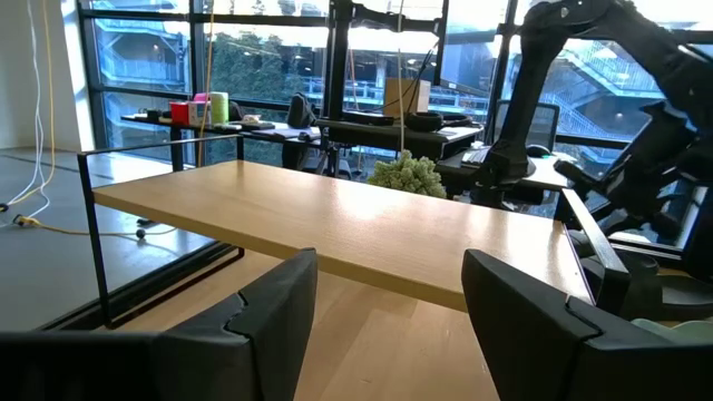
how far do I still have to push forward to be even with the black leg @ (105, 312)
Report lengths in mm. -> 203
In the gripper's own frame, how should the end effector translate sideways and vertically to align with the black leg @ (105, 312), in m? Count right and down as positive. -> (-0.267, 0.169)
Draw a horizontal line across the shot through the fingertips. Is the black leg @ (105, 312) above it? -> no
